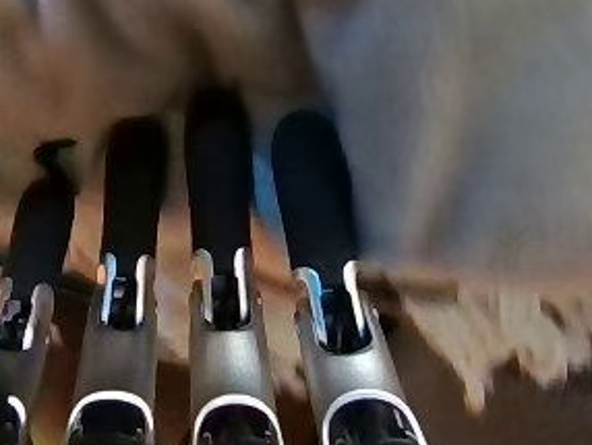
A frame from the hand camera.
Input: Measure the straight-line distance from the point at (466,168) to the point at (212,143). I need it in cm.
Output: 4 centimeters
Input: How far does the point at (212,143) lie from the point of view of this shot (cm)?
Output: 10 centimeters
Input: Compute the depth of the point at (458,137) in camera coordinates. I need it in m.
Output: 0.10 meters
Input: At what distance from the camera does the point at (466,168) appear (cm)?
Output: 10 centimeters
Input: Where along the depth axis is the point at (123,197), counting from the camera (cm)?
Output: 10 centimeters
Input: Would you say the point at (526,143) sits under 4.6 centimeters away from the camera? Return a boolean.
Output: false
